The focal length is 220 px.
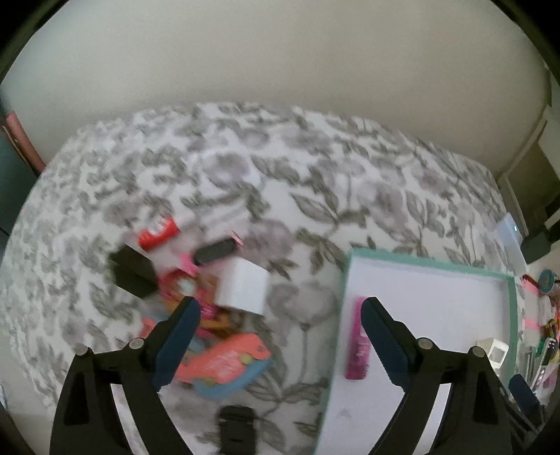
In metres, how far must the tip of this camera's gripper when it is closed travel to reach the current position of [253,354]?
0.073

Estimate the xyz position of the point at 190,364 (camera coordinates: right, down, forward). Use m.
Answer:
(-0.074, 0.103, 0.146)

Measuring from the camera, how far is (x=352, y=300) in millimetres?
201

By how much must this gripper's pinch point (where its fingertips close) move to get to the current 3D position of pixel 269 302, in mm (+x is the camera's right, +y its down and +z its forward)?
(-9, 26, 75)

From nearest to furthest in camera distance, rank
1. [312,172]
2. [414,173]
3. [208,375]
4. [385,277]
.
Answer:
[208,375], [385,277], [312,172], [414,173]

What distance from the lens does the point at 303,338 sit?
19.0 cm

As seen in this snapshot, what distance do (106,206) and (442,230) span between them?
51.0 centimetres

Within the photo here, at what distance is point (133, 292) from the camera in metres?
0.184

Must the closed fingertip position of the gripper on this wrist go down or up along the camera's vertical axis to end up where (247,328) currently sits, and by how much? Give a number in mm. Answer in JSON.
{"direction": "down", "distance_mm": 50}

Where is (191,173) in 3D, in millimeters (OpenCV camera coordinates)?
(-126, -97, 280)

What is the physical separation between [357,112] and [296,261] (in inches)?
13.81

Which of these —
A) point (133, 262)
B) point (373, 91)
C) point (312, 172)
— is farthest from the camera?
point (373, 91)

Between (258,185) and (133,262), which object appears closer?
(133,262)

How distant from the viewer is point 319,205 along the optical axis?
25.5 cm

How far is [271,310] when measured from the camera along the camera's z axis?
20.2 centimetres

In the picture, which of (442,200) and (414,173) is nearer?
(442,200)

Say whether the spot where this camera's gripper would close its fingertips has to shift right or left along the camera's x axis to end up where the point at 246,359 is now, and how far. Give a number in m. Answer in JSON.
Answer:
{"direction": "left", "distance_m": 0.028}

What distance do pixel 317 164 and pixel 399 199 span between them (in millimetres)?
124

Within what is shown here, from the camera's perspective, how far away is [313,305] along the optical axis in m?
0.204

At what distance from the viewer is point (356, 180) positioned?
0.257 metres

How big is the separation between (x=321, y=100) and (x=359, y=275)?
355 millimetres

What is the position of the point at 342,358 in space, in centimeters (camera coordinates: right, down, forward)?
(6.0, 11.1, 17.5)

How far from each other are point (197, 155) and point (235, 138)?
6.7cm

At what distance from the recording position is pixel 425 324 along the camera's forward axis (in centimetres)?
18.6

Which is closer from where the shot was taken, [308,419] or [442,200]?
[308,419]

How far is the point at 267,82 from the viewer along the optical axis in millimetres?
348

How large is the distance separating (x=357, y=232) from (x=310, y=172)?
95mm
